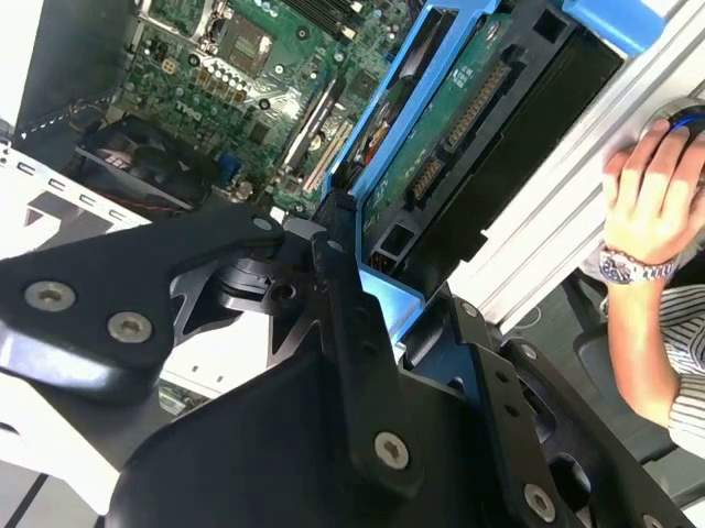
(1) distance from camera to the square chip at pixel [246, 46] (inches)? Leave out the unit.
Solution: 15.7
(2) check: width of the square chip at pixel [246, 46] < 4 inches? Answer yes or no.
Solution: Yes.
